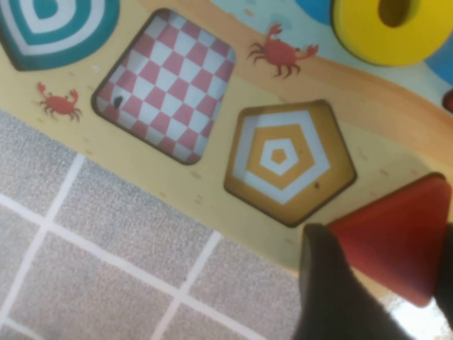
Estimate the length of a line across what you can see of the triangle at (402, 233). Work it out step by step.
Real span ≈ 3.0 cm
Opposite edges: (384, 197), (432, 293)
Span in pixels = √((432 - 384)² + (293 - 197)²) = 107 px
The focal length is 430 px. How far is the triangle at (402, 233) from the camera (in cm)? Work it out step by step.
Distance = focal length × real span / span in pixels = 430 × 3.0 / 107 = 12.1 cm
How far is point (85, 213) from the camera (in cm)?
13.7
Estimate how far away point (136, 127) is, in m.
0.127
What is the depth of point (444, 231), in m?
0.119
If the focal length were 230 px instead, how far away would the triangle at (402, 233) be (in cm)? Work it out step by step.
Distance = focal length × real span / span in pixels = 230 × 3.0 / 107 = 6.4 cm
